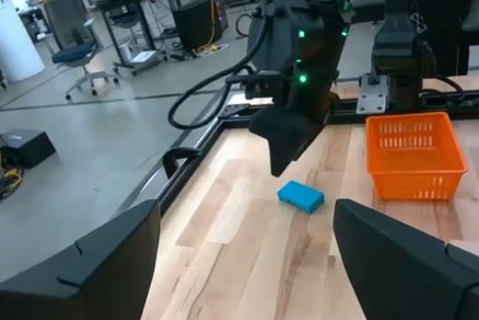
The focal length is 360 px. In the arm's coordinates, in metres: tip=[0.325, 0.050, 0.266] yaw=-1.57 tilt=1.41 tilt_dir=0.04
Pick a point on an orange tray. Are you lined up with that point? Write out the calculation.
Orange tray: pixel (427, 181)
Where the gripper would land if lowered straight down: below the image
Error right in the image ≈ 0.198 m
Error up in the image ≈ 0.284 m
Image right, in the arm's axes = (cos(yaw), sin(yaw)) = (cos(-1.57), sin(-1.57)) = (0.001, -1.000)
Image up, in the arm's axes = (-sin(yaw), cos(yaw)) = (1.000, 0.001)
Move = error right · image right + error up · image up = 0.198 · (0.001, -1.000) + 0.284 · (1.000, 0.001) = (0.284, -0.198) m
New position = tip + move = (0.325, 0.050) + (0.284, -0.198) = (0.609, -0.148) m
Length of the move = √(0.284² + (-0.198)²) = 0.346 m
Lined up (within 0.02 m)? 0.346 ≥ 0.02, so no
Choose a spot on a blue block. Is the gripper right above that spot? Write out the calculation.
Blue block: pixel (303, 196)
Where the gripper would land if lowered straight down: below the image
Error right in the image ≈ 0.047 m
Error up in the image ≈ 0.334 m
Image right, in the arm's axes = (cos(yaw), sin(yaw)) = (cos(-1.57), sin(-1.57)) = (0.001, -1.000)
Image up, in the arm's axes = (-sin(yaw), cos(yaw)) = (1.000, 0.001)
Move = error right · image right + error up · image up = 0.047 · (0.001, -1.000) + 0.334 · (1.000, 0.001) = (0.334, -0.047) m
New position = tip + move = (0.325, 0.050) + (0.334, -0.047) = (0.659, 0.003) m
Length of the move = √(0.334² + (-0.047)²) = 0.337 m
Lined up (within 0.02 m)? 0.337 ≥ 0.02, so no
